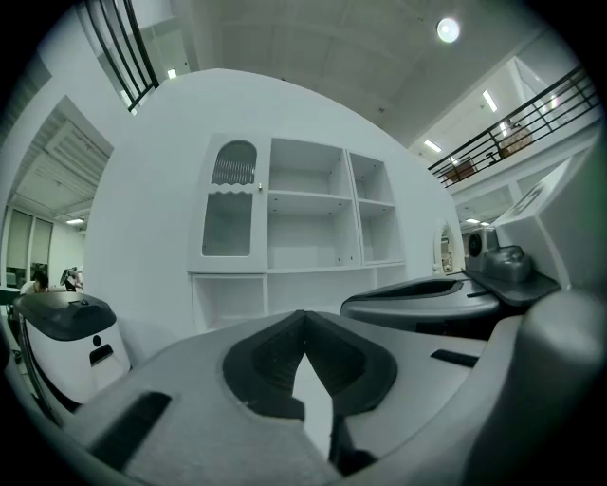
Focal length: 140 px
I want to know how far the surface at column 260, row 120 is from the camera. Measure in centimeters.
That's 89.5cm.

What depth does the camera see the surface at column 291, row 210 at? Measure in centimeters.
About 75.5cm from the camera.

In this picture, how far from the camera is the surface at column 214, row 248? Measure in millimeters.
Somewhere near 473mm.

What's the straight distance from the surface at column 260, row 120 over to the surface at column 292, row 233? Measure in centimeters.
approx 94.8cm

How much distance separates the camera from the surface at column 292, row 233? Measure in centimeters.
Maybe 79.7cm.

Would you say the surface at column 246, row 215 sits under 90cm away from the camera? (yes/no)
Yes.

